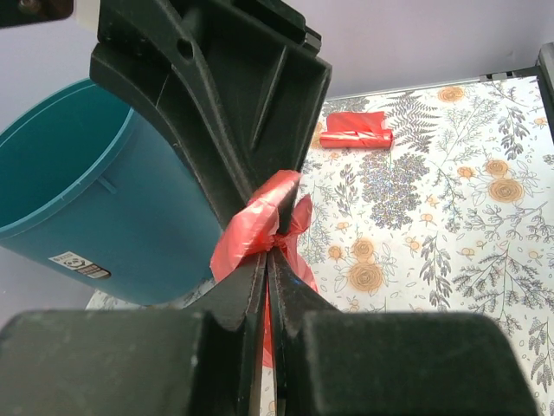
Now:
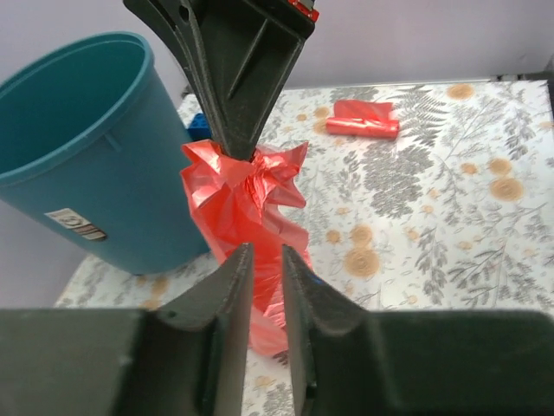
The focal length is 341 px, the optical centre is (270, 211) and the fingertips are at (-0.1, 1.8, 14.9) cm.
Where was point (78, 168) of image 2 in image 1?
[75, 214]
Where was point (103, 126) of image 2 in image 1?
[95, 171]
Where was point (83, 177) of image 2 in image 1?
[81, 221]
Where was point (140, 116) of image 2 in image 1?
[132, 157]
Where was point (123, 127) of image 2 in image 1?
[116, 170]
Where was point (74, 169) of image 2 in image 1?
[72, 215]
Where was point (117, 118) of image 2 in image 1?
[109, 162]
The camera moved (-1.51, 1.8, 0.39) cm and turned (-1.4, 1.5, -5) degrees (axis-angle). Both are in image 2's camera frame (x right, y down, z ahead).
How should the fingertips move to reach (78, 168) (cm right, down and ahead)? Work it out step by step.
In image 1: (75, 214)
Lens distortion: small
Corrected for the turn = (75, 214) rotated by (1.4, -1.5, 5) degrees = (64, 188)
Disparity in y = 188 - 168 = 20 px
Pixels from centre = 188 - 211 = -23 px
Depth = (focal length · move down - pixels from centre · move ahead) / disparity = (341 · 1.8 - (-23) · 0.39) / 20 = (613.8 - (-8.97)) / 20 = 622.77 / 20 = 31.1 cm
Right of the camera ≈ -17.7 cm
Down from the camera ≈ -3.9 cm
Offset = (right, down, depth) - fingertips = (-17.7, -3.9, 31.1) - (-0.1, 1.8, 14.9) = (-17.6, -5.7, 16.2) cm
Would the fingertips close on that exact spot? no
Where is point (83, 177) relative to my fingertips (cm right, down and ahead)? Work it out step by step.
In image 1: (81, 221)
Lens distortion: small
Corrected for the turn = (81, 221) rotated by (1.4, -1.5, 5) degrees = (69, 196)
Disparity in y = 196 - 177 = 19 px
Pixels from centre = 196 - 211 = -15 px
Depth = (focal length · move down - pixels from centre · move ahead) / disparity = (341 · 1.8 - (-15) · 0.39) / 19 = (613.8 - (-5.85)) / 19 = 619.65 / 19 = 32.6 cm
Right of the camera ≈ -18.1 cm
Down from the camera ≈ -3.3 cm
Offset = (right, down, depth) - fingertips = (-18.1, -3.3, 32.6) - (-0.1, 1.8, 14.9) = (-18.0, -5.1, 17.7) cm
Would the fingertips close on that exact spot? no
